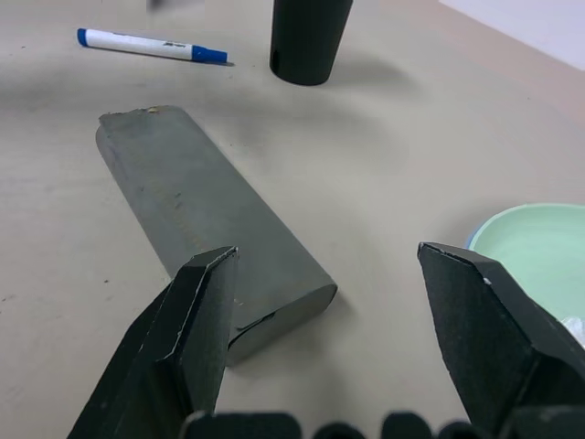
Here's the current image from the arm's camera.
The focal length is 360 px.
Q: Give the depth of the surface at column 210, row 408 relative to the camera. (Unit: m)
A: 0.073
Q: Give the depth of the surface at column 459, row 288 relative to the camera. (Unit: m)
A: 0.075
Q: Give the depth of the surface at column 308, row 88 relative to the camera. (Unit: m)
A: 0.273
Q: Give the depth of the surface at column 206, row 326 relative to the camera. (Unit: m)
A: 0.068
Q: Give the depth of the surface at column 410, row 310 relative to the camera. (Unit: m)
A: 0.098
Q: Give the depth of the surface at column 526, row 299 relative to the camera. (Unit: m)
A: 0.063
